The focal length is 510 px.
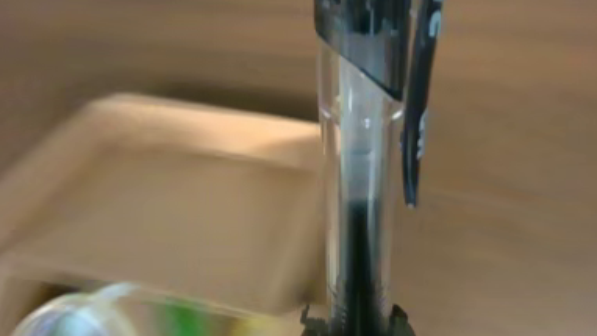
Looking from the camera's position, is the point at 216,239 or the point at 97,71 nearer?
the point at 216,239

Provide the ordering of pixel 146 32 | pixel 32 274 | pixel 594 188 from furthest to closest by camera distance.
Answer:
pixel 146 32
pixel 32 274
pixel 594 188

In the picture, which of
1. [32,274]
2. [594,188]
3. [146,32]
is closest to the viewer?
[594,188]

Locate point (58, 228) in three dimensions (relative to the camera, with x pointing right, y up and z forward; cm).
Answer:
(-16.0, -4.1, 36.5)

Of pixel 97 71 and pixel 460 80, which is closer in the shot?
pixel 460 80

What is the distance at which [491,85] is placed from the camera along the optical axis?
372 mm

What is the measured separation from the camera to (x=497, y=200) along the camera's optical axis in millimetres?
359

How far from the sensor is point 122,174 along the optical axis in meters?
0.41

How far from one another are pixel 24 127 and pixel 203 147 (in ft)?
0.59

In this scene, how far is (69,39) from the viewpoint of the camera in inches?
18.95

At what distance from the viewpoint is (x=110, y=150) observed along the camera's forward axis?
43.4 centimetres

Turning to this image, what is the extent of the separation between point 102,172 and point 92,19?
156 mm

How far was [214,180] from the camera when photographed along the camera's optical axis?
0.40 m

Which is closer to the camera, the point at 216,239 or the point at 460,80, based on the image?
the point at 216,239

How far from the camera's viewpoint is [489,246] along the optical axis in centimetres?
35.6

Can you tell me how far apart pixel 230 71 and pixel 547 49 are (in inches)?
10.02

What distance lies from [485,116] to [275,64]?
0.17 meters

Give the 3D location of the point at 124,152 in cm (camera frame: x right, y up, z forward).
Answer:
(-14.0, 1.3, 43.3)

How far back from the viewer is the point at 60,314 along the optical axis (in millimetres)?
372

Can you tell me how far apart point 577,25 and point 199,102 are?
307 mm

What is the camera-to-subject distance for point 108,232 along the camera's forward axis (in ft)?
1.18

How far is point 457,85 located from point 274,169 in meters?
0.16

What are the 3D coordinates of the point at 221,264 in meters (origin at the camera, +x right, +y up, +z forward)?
(-0.047, -0.061, 0.328)
